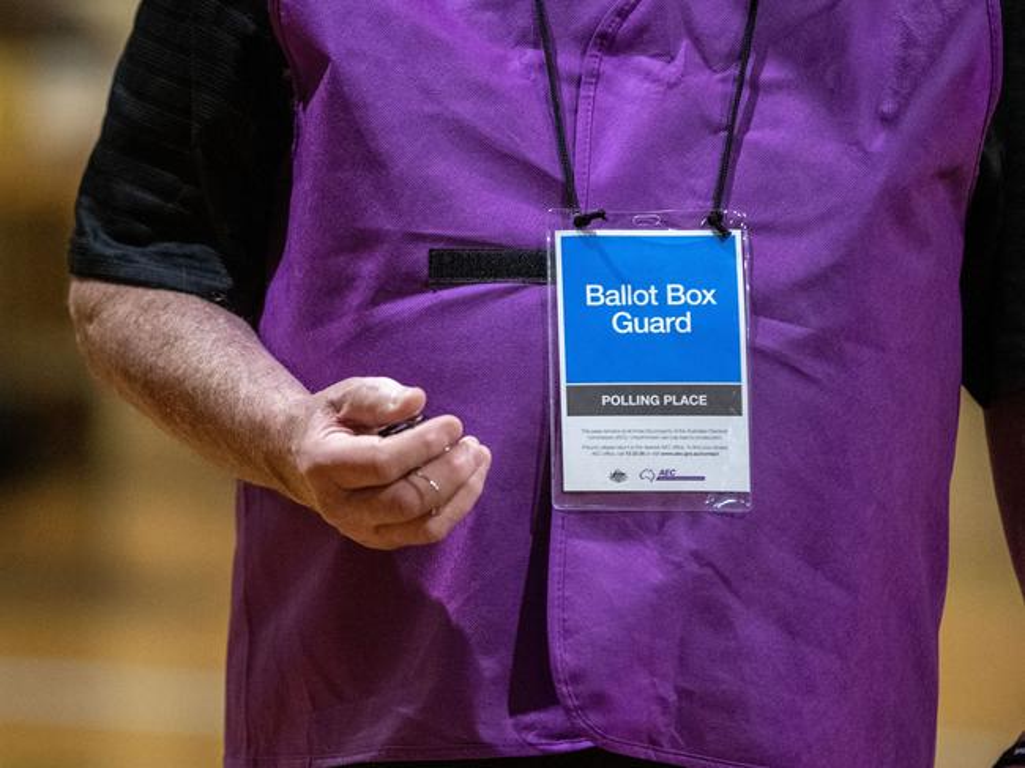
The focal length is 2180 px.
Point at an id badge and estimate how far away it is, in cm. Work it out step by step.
Position in the image: (650, 366)
Endpoints: (647, 215), (653, 508)
Span in pixels = sqrt((653 - 647)^2 + (508 - 215)^2) = 293 px
True span: about 16.4 cm
Distance from the camera = focal length * true span / span in pixels = 2180 * 16.4 / 293 = 122.0 cm
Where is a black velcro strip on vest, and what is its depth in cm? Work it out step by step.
Position in the image: (486, 265)
Endpoints: (428, 267), (546, 265)
Span in pixels = sqrt((546 - 428)^2 + (267 - 265)^2) = 118 px
True span: about 6.8 cm
Distance from the camera = focal length * true span / span in pixels = 2180 * 6.8 / 118 = 125.6 cm
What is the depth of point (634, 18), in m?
1.281
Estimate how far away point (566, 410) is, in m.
1.219
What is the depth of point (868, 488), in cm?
125.2
